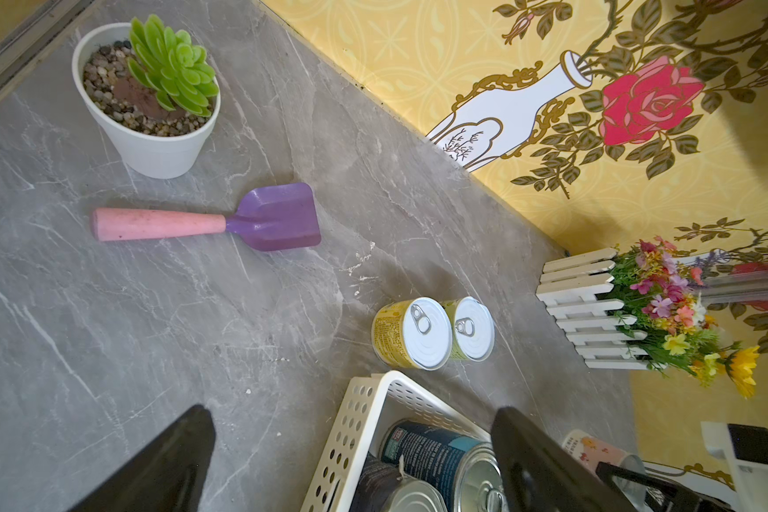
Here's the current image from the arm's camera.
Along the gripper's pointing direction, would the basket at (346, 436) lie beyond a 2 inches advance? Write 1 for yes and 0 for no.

1

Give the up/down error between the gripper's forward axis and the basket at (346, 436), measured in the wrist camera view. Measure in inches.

down 7 inches

